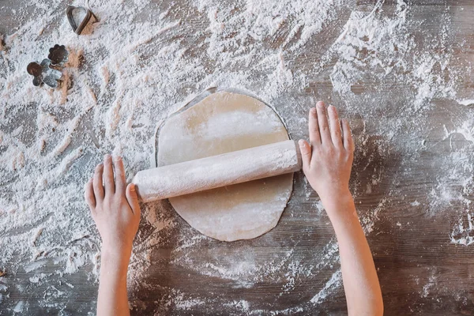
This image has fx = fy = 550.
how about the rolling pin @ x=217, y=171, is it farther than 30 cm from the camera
Yes

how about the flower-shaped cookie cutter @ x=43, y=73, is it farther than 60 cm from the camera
Yes

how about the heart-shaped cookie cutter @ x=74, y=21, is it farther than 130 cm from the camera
No

